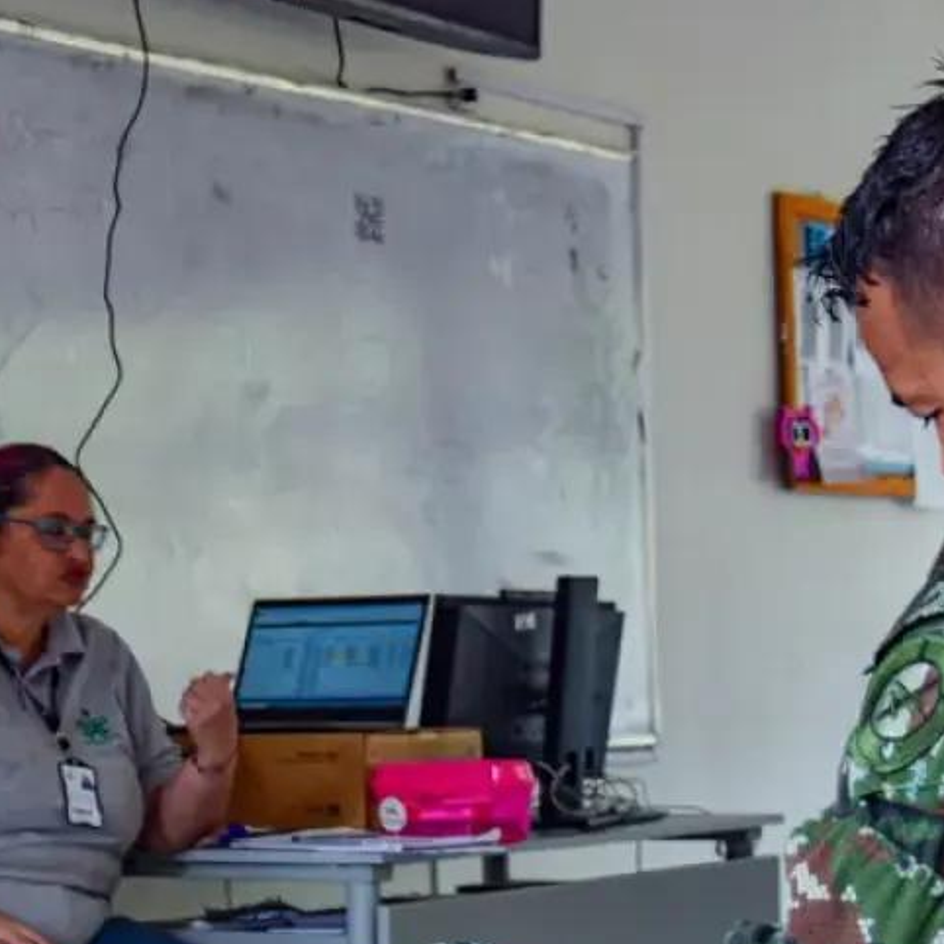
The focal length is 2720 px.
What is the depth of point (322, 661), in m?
3.910
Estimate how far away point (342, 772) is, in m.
3.682
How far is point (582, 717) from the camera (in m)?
3.986
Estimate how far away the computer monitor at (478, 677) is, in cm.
395.1
